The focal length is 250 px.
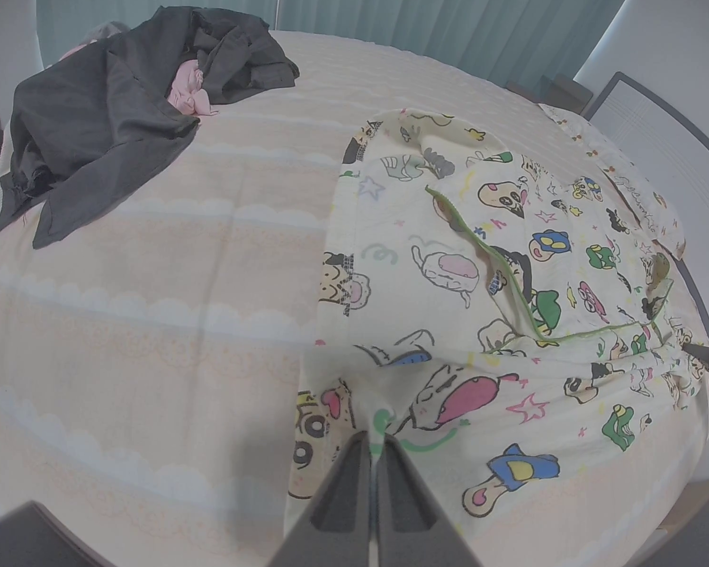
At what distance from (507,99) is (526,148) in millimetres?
559

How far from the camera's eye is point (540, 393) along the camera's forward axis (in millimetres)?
106

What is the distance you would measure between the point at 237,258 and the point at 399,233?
0.102 m

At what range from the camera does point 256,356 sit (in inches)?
4.25

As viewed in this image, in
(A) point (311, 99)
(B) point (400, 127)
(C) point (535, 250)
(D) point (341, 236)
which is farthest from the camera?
(A) point (311, 99)

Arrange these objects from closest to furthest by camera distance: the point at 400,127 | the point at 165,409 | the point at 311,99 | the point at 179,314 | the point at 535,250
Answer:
the point at 165,409
the point at 179,314
the point at 535,250
the point at 400,127
the point at 311,99

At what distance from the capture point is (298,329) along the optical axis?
119 mm

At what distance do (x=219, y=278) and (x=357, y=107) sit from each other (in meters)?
0.286

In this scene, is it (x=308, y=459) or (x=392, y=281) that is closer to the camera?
(x=308, y=459)

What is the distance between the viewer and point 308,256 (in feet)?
0.473

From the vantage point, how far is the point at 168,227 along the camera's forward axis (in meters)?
0.139

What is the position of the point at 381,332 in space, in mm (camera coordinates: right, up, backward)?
(14, -25, -124)

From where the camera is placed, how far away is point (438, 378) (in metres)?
0.102

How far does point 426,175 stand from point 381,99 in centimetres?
21.3

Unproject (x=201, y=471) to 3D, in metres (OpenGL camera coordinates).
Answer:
(-0.065, -0.076, -0.075)

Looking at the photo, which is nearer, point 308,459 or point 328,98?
point 308,459

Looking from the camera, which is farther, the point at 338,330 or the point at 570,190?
the point at 570,190

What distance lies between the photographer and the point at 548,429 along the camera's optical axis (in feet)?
0.319

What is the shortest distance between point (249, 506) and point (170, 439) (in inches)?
1.74

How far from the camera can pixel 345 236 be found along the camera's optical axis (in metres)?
0.156

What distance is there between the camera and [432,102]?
1.211ft

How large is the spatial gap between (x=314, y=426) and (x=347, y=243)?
0.105 m

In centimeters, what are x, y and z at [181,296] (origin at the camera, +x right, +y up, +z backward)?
(-9.3, -0.5, -11.7)
